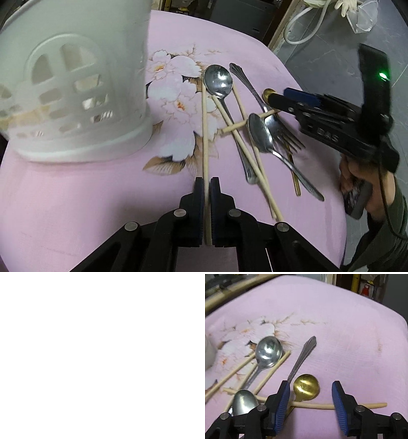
1. What's the z-distance of the crosswise wooden chopstick at (376, 405) from the camera?
Roughly 116 millimetres.
2. Is the small gold spoon at (307, 384) more distant from the camera than 60 millimetres?
Yes.
3. What's the depth of the patterned steel handle at (303, 357) in this frame?
Roughly 174 millimetres.
